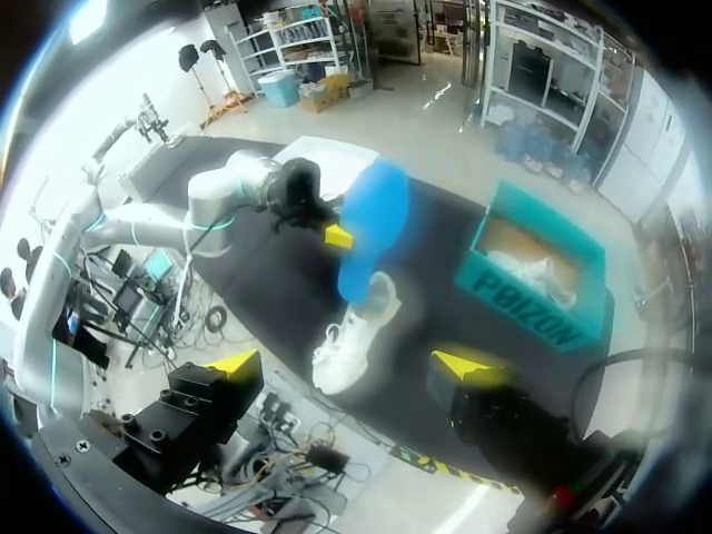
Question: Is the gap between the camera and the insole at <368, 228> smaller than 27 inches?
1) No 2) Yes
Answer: 2

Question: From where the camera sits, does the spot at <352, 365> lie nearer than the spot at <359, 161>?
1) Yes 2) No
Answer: 1

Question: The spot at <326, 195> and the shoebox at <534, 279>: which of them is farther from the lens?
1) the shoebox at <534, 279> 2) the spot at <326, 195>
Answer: 2

